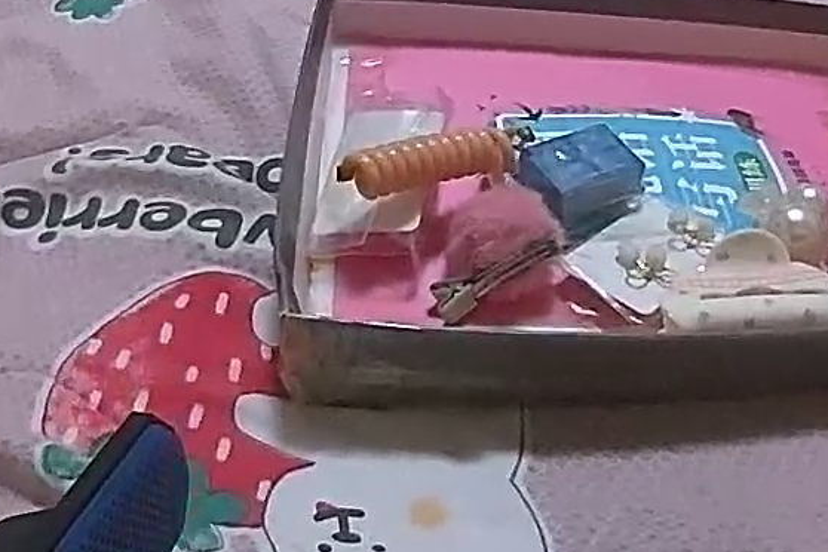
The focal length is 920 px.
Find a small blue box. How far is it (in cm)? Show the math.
Position in the image: (591, 177)
Edge pixels: (552, 138), (617, 217)
Apparent span = sqrt((617 - 552)^2 + (217 - 138)^2) = 102 px
Physical span: about 3.9 cm
Distance = focal length * physical span / apparent span = 920 * 3.9 / 102 = 35.2 cm
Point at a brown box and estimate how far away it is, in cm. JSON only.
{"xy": [368, 365], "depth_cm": 26.4}
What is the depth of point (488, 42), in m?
0.45
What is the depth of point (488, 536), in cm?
24.2
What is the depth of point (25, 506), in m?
0.21
